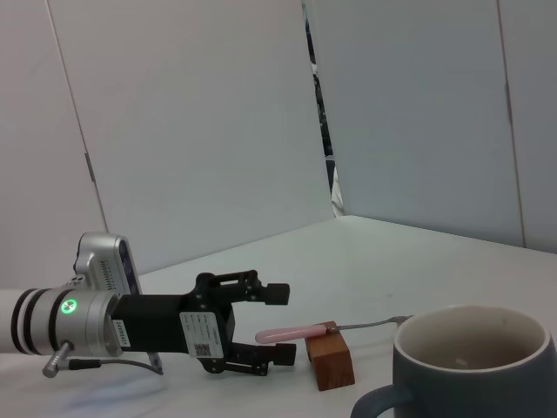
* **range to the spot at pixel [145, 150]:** 35.1 inches.
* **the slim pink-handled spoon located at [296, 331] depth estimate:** 18.5 inches.
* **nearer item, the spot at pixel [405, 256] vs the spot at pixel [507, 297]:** The spot at pixel [507, 297].
